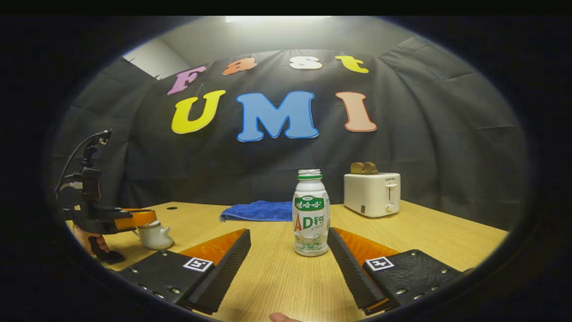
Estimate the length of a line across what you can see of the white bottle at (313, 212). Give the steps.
Real size: about 6.2 cm
Edges: (292, 212), (330, 212)
Size in the image = 330 - 292 = 38 px
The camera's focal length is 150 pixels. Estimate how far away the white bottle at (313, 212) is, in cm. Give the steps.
Depth = focal length * real size / size in the image = 150 * 6.2 / 38 = 24.5 cm
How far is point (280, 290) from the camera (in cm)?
15.1
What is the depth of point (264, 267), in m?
0.213
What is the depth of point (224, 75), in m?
0.590
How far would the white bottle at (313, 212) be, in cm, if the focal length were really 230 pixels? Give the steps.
Depth = focal length * real size / size in the image = 230 * 6.2 / 38 = 37.5 cm
